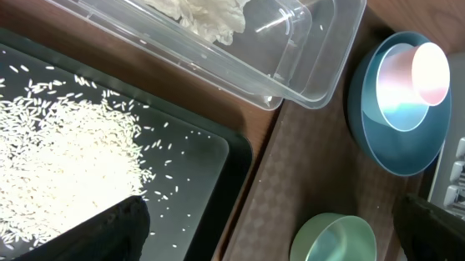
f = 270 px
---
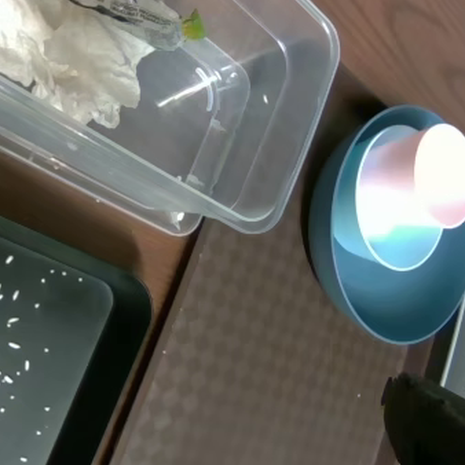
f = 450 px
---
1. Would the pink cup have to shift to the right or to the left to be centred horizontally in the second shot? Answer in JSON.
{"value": "left"}
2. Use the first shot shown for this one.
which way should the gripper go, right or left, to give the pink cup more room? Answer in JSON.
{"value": "left"}
